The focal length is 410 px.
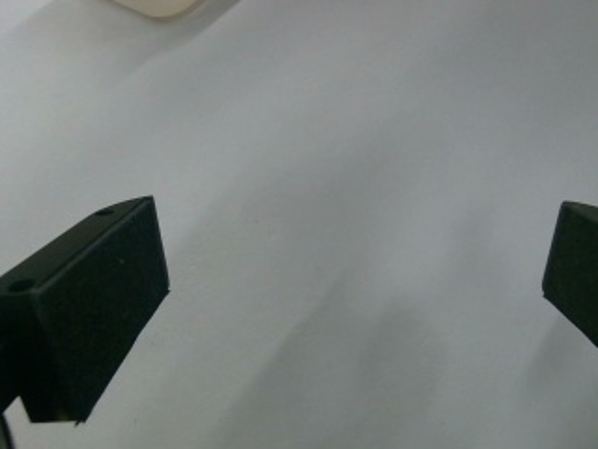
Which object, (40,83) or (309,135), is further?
(40,83)

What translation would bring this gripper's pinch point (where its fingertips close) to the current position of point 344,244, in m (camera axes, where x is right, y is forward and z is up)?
(0.000, 0.042, -0.005)

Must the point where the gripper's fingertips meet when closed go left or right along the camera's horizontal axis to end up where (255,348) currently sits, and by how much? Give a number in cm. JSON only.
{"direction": "left", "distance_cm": 3.3}

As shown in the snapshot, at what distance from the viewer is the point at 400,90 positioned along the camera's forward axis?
0.600 feet

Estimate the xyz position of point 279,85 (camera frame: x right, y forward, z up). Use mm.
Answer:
(-9, 203, 69)

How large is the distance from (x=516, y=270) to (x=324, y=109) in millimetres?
108

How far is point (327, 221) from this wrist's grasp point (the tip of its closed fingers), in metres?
0.05

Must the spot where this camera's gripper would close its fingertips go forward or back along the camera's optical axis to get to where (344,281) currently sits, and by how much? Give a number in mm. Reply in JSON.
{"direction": "forward", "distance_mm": 35}

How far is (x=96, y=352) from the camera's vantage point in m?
0.07

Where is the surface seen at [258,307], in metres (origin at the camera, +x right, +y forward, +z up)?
(-0.014, 0.149, -0.030)

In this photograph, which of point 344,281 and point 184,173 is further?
point 184,173

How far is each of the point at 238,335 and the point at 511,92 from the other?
0.15 meters

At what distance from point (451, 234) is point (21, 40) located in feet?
1.00

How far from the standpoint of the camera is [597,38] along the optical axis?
0.17m

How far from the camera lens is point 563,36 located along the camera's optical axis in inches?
6.92

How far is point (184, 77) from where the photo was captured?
22.3 centimetres

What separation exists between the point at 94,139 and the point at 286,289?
0.14 meters

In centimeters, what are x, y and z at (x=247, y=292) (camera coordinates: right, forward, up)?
(-1.9, 15.3, -2.5)

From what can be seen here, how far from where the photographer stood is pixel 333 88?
0.19 metres

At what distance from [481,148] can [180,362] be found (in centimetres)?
14.0

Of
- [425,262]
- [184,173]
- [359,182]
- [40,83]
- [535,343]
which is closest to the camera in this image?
[535,343]

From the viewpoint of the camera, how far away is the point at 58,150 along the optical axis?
0.715 ft

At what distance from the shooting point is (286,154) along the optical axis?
18.0cm

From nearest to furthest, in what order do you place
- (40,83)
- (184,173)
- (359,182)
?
(359,182), (184,173), (40,83)

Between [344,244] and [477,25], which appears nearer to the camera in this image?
[344,244]

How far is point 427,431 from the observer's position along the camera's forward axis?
0.12 meters

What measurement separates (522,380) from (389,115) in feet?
0.38
